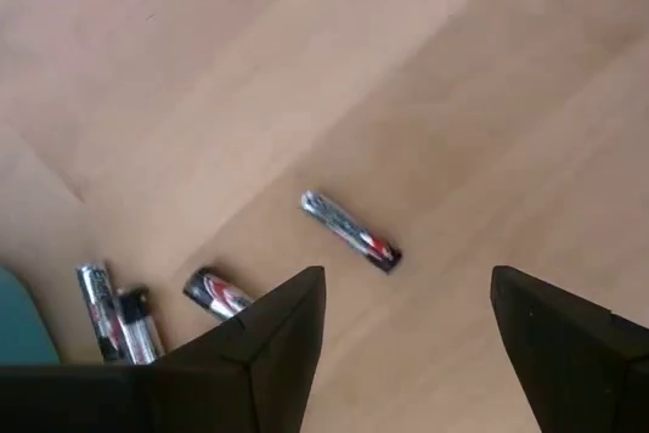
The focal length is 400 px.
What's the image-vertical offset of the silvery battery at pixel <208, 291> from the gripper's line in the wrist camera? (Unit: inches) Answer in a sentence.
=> For the arm to point straight at the silvery battery at pixel <208, 291>, its up/down shift in the gripper's own frame is 0.8 inches down.
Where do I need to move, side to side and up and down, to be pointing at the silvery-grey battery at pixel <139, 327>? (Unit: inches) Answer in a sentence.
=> In its own frame, the gripper should go toward the silvery-grey battery at pixel <139, 327> by 4.1 inches to the left and 1.5 inches down.
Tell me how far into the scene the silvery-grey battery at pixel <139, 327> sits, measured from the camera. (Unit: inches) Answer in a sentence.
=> The distance between the lens and the silvery-grey battery at pixel <139, 327> is 6.1 inches.
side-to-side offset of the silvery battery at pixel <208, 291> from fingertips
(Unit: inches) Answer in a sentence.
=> Measured left/right from the fingertips, the silvery battery at pixel <208, 291> sits 2.8 inches to the left.
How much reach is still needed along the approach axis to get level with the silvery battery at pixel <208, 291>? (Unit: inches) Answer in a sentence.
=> To be level with the silvery battery at pixel <208, 291>, the gripper must still advance 1.3 inches.
